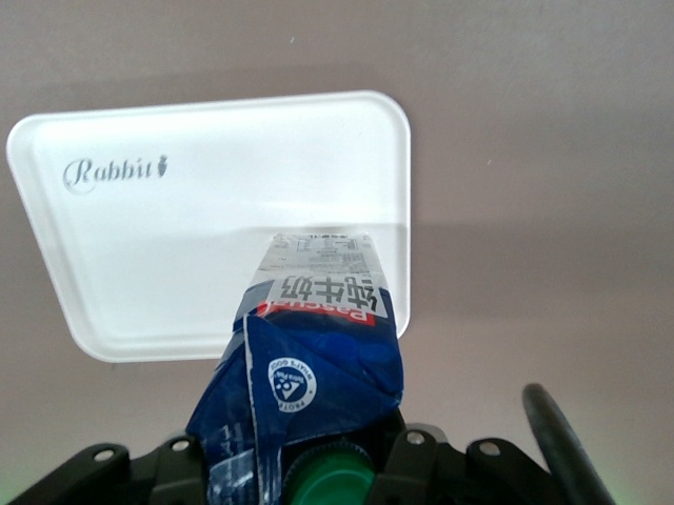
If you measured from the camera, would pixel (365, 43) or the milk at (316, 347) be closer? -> The milk at (316, 347), by the look of it.
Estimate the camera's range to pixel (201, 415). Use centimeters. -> Close to 11.9 centimeters.
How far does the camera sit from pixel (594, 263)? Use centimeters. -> I'd say 35.5 centimeters.
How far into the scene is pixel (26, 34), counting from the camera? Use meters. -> 0.290 meters.
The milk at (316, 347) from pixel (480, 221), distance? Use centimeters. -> It comes to 24.7 centimeters.
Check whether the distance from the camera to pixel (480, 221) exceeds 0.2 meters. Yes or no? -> yes
